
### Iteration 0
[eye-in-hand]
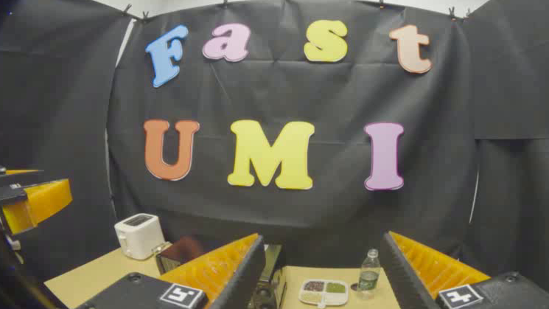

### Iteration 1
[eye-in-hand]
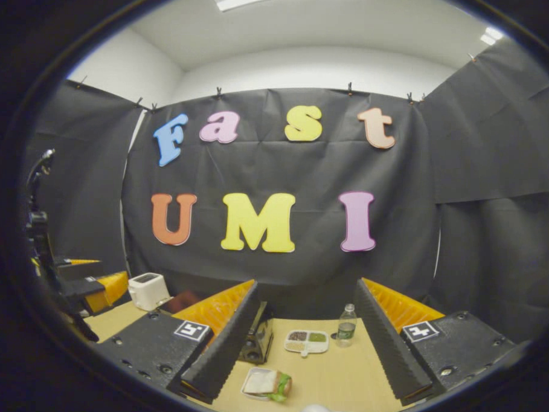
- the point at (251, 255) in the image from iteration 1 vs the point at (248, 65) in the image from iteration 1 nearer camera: The point at (251, 255) in the image from iteration 1.
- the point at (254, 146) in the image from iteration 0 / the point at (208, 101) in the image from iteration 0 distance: 31.7cm.
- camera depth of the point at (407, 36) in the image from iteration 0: 79.9cm.
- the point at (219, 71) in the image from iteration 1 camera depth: 110.9cm.
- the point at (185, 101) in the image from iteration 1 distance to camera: 101.8cm.
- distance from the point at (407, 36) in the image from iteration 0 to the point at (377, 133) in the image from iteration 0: 54.2cm.
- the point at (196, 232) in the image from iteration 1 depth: 92.0cm.
